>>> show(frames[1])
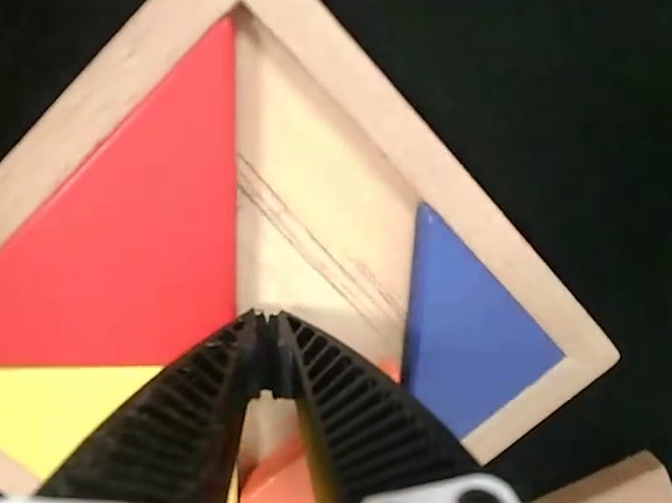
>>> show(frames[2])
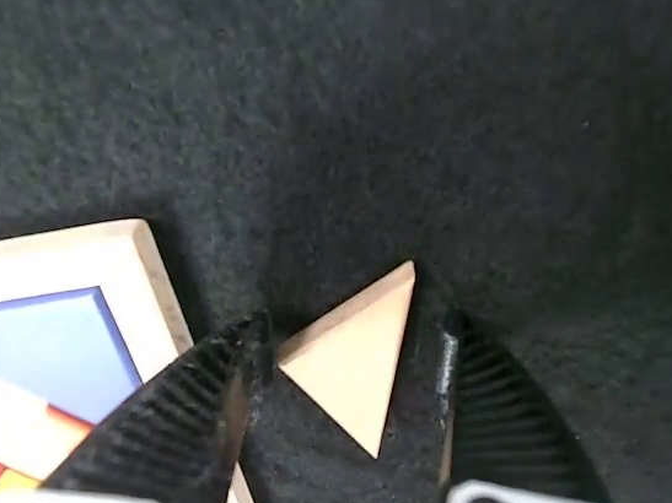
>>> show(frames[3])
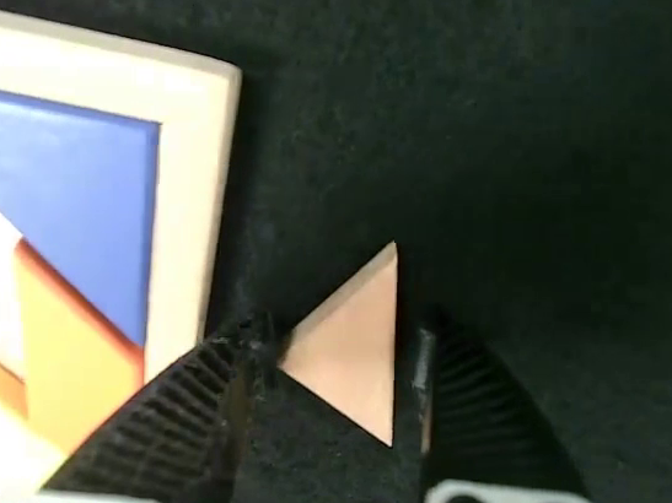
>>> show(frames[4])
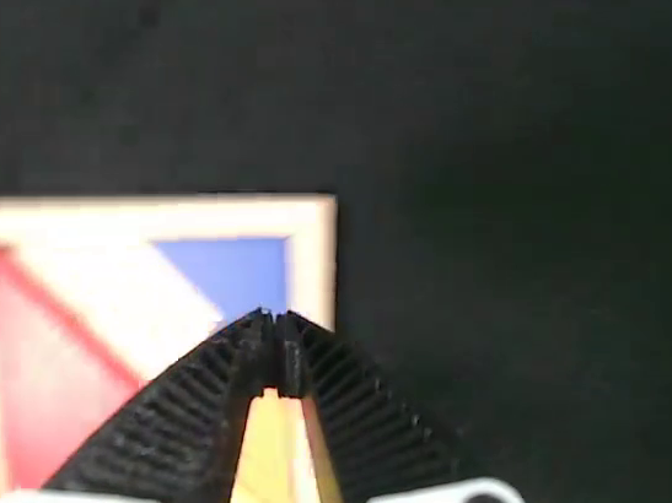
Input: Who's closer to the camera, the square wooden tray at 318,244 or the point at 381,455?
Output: The point at 381,455.
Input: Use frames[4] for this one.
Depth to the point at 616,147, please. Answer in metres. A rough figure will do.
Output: Estimated at 0.17 m.
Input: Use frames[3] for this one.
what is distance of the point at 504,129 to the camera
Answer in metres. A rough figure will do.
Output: It's 0.09 m away.
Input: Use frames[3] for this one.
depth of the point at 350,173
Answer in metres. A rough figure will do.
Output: 0.10 m, roughly.
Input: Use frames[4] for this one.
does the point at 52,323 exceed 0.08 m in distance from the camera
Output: yes
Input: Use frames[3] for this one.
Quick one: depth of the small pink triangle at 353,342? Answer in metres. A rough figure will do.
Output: Roughly 0.11 m.
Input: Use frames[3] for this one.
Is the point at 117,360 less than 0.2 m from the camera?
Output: yes
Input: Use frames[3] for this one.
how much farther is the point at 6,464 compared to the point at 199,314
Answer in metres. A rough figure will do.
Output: Close to 0.03 m.
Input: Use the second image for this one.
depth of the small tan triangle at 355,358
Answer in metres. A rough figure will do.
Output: Approximately 0.12 m.
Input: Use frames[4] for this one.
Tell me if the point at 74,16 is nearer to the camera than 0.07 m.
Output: no
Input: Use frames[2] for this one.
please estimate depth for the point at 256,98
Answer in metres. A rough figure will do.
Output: Looks like 0.10 m.
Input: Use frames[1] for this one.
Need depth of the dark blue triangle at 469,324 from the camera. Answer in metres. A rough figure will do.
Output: It's roughly 0.13 m from the lens.
